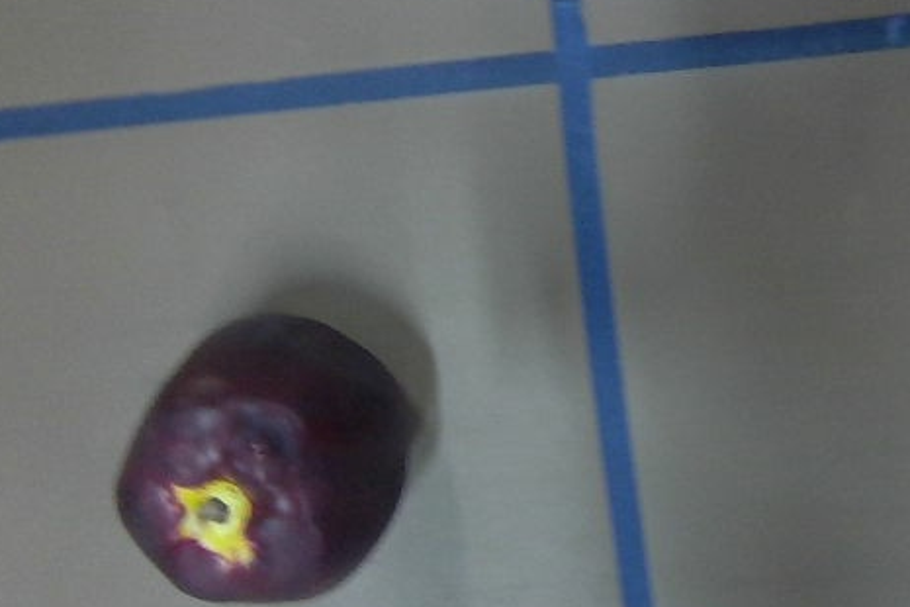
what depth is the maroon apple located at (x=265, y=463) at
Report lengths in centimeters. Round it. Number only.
23

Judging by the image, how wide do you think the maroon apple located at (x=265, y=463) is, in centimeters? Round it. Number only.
7

